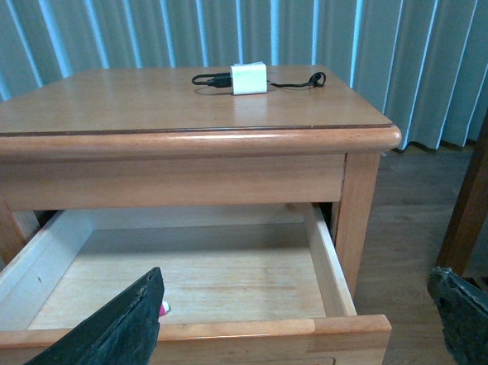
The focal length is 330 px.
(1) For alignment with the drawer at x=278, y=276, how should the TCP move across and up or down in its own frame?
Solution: right 0.8 centimeters, down 22.7 centimeters
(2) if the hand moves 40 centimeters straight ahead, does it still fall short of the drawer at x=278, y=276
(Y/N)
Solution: N
